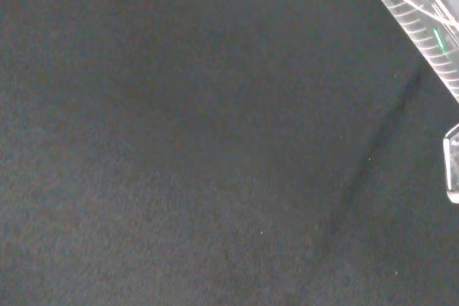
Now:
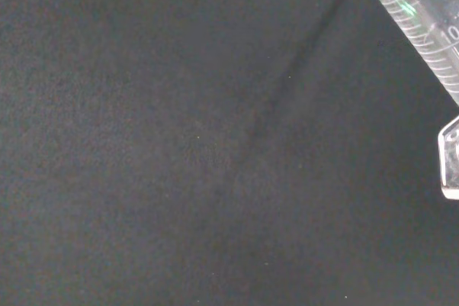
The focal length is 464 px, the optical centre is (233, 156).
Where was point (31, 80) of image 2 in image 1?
[87, 173]
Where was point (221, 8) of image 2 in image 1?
[281, 88]
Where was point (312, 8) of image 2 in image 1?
[387, 80]
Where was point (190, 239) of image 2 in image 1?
out of view
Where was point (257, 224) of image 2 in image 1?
out of view
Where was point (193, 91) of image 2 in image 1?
[254, 178]
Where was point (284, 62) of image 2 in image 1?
[360, 142]
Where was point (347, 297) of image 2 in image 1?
out of view
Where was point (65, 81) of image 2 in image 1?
[120, 173]
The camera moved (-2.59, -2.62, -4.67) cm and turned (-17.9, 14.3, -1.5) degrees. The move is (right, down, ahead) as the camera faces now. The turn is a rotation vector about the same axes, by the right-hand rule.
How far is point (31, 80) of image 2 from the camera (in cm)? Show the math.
In image 1: (87, 173)
Lens distortion: small
With the camera's turn undone = (87, 173) rotated by (17.9, -14.3, 1.5) degrees = (-64, 10)
Disparity in x = -64 − 31 = -95 px
Pixels from centre = -64 − 233 = -297 px
Depth = (focal length × move right − pixels from centre × move ahead) / disparity = (464 × (-2.59) − (-297) × (-4.67)) / (-95) = (-1201.76 − 1386.99) / (-95) = -2588.75 / (-95) = 27.2 cm
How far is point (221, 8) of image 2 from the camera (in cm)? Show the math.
In image 1: (281, 88)
Lens distortion: small
With the camera's turn undone = (281, 88) rotated by (17.9, -14.3, 1.5) degrees = (167, -74)
Disparity in y = -74 − 8 = -82 px
Pixels from centre = -74 − 156 = -230 px
Depth = (focal length × move down − pixels from centre × move ahead) / disparity = (464 × (-2.62) − (-230) × (-4.67)) / (-82) = (-1215.68 − 1074.1) / (-82) = -2289.78 / (-82) = 27.9 cm
